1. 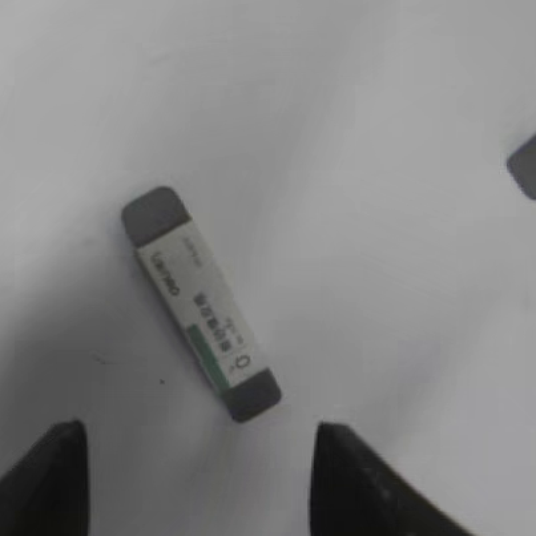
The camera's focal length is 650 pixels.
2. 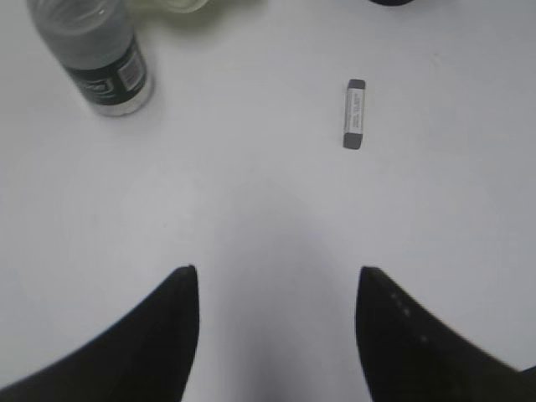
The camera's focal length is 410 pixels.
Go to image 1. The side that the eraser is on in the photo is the left.
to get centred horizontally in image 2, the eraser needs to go left.
